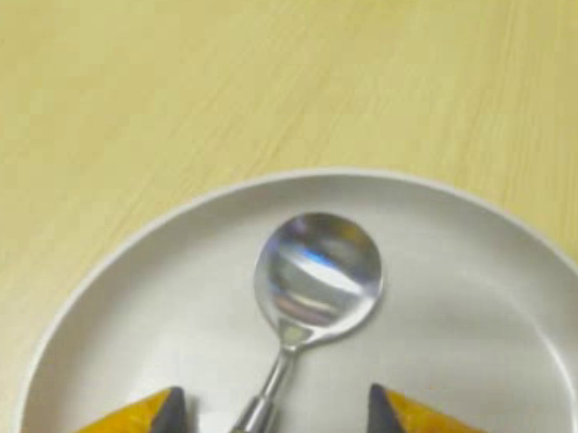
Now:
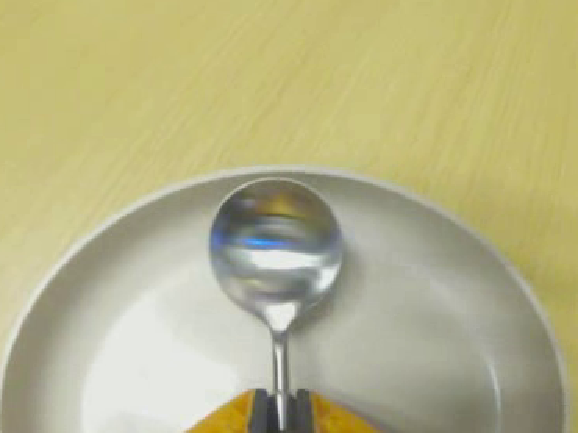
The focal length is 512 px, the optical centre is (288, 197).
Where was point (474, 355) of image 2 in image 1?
[540, 354]
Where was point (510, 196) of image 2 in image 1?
[541, 207]
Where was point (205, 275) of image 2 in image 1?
[240, 299]
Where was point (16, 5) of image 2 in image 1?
[13, 32]
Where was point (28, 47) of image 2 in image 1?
[29, 73]
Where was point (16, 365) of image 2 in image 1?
[33, 406]
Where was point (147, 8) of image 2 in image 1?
[153, 34]
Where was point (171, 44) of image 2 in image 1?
[180, 68]
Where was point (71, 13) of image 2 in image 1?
[72, 39]
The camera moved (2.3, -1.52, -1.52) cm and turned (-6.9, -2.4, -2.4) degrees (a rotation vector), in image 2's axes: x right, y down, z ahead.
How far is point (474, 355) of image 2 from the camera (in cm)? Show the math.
Same point in image 1: (540, 354)
Lens distortion: too large to triangulate
Estimated depth: about 18.8 cm
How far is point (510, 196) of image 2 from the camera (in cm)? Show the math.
Same point in image 1: (541, 207)
Lens distortion: too large to triangulate
Estimated depth: about 23.4 cm
